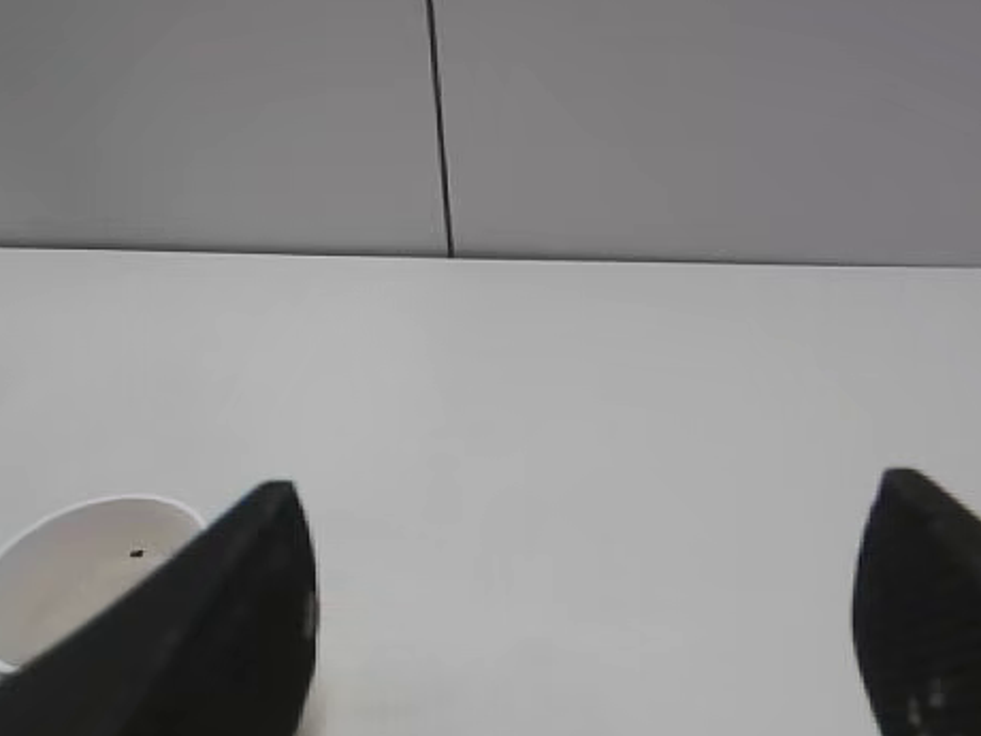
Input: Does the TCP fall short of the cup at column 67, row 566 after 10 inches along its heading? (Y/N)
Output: N
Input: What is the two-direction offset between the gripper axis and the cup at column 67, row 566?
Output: Left by 6.6 inches, down by 5.2 inches
